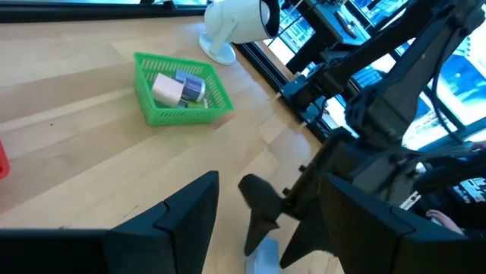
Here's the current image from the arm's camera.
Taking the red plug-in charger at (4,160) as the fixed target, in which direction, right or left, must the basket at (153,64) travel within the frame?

Left.

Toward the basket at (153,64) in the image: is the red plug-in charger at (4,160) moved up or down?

Up.

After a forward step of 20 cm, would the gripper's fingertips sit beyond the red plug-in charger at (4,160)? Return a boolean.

True

